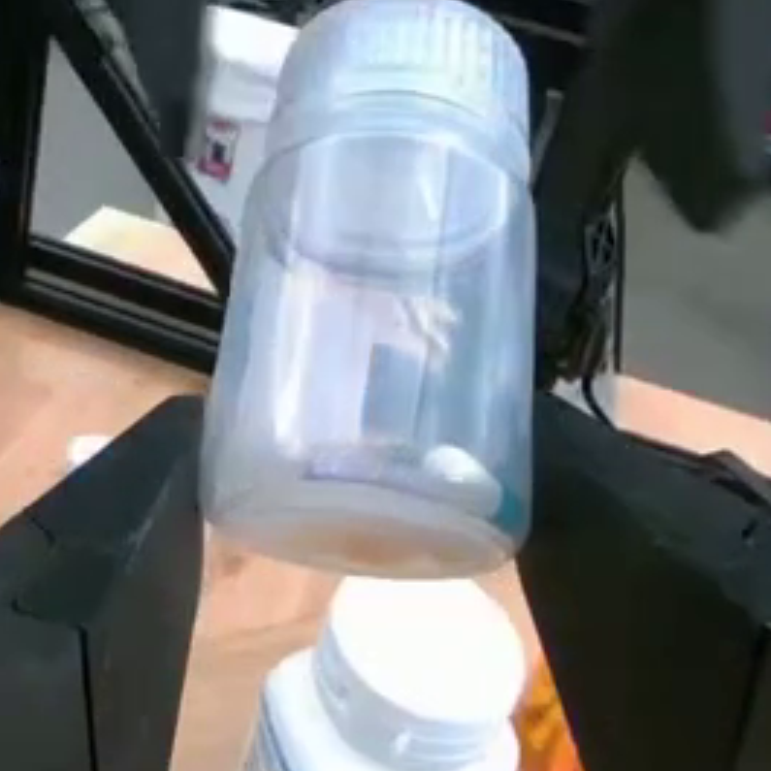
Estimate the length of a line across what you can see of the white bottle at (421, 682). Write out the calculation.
Real size ≈ 5.2 cm
Edges: (266, 682), (522, 682)
Size in pixels = 522 - 266 = 256 px
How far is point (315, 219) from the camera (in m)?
0.098
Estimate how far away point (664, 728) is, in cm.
6.9
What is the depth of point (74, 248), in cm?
69.7
